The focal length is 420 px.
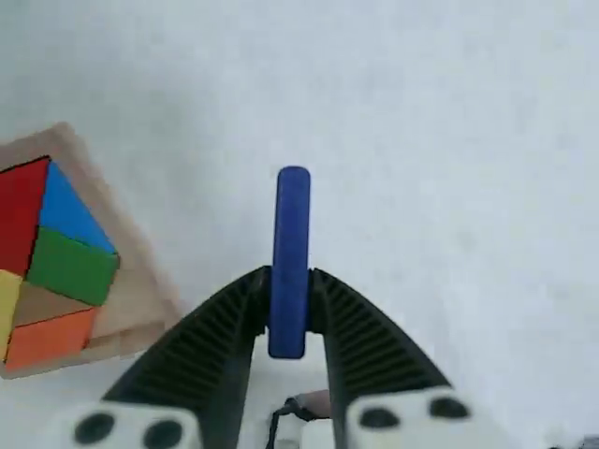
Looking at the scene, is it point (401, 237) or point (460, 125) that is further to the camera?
point (401, 237)

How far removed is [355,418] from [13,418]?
30.2cm

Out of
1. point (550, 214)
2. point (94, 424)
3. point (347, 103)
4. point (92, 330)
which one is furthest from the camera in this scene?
point (92, 330)

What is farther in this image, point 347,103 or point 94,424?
point 347,103

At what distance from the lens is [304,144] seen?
0.571 feet

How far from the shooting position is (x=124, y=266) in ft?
0.672

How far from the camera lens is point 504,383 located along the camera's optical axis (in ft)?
0.794

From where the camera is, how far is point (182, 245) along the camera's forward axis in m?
0.202

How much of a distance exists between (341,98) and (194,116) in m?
0.059

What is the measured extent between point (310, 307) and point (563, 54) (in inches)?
5.05

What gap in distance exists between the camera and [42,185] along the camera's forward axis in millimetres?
177

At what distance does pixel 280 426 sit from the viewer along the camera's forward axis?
259mm

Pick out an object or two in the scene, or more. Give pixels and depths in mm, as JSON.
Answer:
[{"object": "orange parallelogram", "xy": [47, 338], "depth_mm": 221}, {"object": "tray", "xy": [141, 291], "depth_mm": 212}, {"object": "green square", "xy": [70, 267], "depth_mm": 197}]

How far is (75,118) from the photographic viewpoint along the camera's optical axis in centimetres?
17.2

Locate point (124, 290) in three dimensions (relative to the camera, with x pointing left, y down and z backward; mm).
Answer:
(93, 33, -212)

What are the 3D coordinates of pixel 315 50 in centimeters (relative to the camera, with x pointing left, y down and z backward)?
(-0.2, -6.4, -15.5)

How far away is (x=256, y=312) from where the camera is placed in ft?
0.390

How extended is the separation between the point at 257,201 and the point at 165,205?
0.042m
